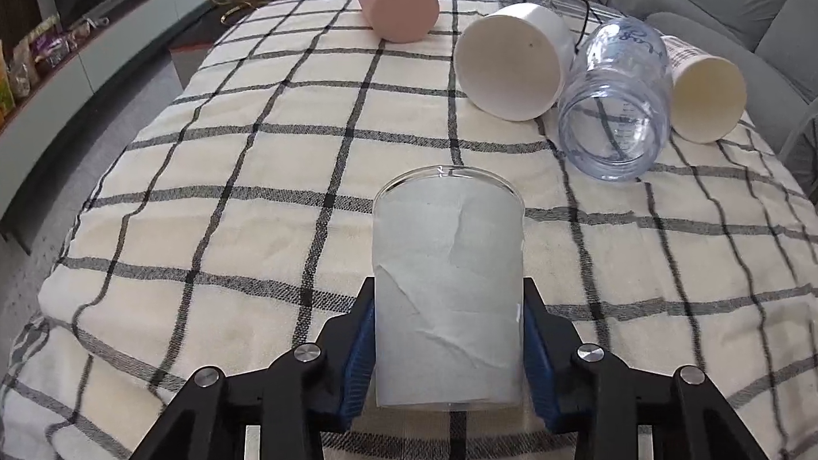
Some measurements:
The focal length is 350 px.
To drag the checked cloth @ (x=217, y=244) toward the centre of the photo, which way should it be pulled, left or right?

right

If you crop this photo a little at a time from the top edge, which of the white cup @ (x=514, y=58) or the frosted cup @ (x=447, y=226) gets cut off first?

the white cup

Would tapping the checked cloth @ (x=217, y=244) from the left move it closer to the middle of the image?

yes

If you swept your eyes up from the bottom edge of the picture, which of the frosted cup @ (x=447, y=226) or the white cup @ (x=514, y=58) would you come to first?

the frosted cup

